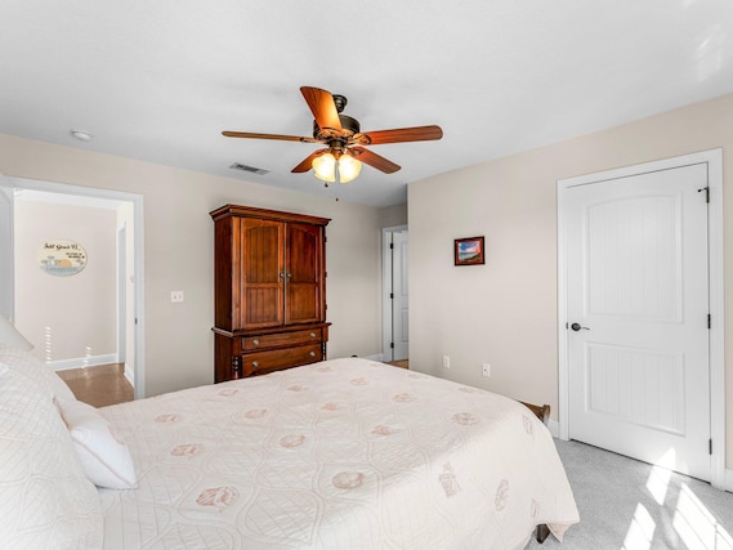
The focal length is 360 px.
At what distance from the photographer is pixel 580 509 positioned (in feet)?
6.51

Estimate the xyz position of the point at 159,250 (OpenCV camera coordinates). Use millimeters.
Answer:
(-1970, -235, 3466)

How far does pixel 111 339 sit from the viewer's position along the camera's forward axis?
5.62 metres

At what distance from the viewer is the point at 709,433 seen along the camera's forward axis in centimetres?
218

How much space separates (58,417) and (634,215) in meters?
3.25

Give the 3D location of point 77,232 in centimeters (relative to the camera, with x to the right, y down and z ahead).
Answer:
(-418, -62, 532)

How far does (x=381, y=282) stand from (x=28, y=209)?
16.0ft

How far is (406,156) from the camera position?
320 centimetres

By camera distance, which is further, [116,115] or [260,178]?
[260,178]

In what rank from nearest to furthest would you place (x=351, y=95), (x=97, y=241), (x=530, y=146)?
(x=351, y=95) → (x=530, y=146) → (x=97, y=241)

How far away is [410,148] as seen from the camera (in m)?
3.01

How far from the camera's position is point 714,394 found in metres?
2.15

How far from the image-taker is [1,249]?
8.05 feet

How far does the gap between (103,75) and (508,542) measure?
2.95m

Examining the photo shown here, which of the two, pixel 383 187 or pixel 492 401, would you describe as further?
pixel 383 187

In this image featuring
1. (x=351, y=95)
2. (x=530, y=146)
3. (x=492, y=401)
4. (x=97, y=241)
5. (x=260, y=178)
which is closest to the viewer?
(x=492, y=401)

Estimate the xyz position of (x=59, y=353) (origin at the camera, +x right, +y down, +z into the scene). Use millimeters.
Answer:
(-4289, 1100, 5152)

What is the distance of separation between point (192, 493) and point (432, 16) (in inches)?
77.0

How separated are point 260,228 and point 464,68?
2346 mm

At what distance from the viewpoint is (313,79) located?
6.40 ft

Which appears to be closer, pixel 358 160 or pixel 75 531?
pixel 75 531

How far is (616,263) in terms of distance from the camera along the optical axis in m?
2.59

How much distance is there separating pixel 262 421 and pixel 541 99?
2404mm
